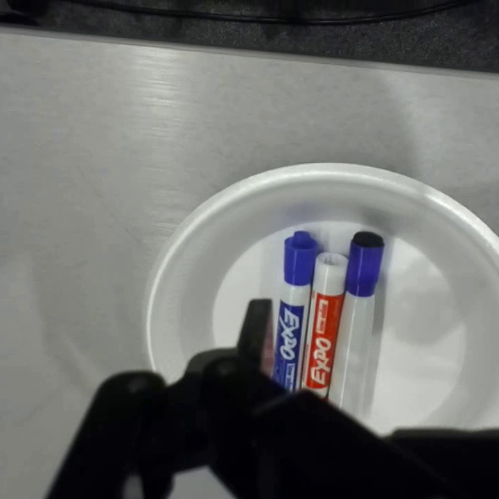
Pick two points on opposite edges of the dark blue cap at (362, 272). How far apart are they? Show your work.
True size ≈ 3.6 cm
Endpoints: (359, 296), (369, 231)
Size in pixels = sqrt((369 - 359)^2 + (296 - 231)^2) = 66 px
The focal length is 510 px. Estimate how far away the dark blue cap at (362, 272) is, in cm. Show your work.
Depth = focal length * true size / size in pixels = 510 * 3.6 / 66 = 27.8 cm
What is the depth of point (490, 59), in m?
0.918
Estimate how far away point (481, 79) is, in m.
0.242
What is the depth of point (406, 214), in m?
0.257
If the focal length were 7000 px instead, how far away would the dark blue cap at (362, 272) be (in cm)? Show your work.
Depth = focal length * true size / size in pixels = 7000 * 3.6 / 66 = 381.8 cm
